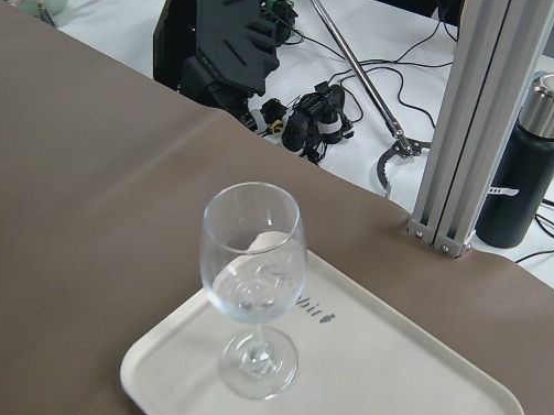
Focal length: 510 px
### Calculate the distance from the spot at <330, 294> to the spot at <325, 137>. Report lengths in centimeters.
Roughly 33.6 cm in a straight line.

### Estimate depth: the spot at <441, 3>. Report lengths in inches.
The depth is 48.5 in.

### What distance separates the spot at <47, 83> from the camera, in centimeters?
Estimated at 81.1 cm.

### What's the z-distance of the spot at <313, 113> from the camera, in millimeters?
Around 744 mm.

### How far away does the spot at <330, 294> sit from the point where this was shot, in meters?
0.526 m from the camera.

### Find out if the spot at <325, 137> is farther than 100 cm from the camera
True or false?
False

